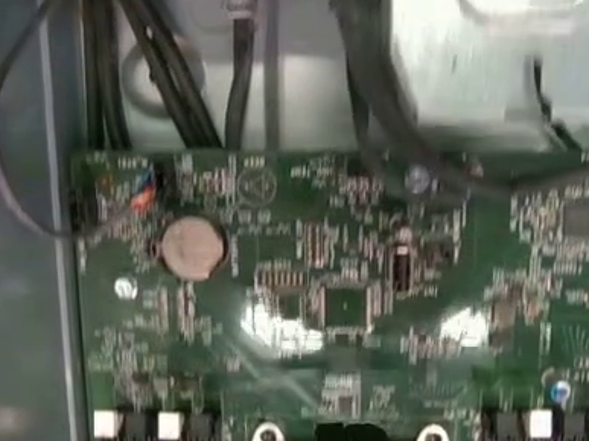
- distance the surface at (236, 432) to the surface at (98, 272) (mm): 71
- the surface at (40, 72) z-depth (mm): 178
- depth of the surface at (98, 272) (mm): 200
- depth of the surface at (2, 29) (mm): 159
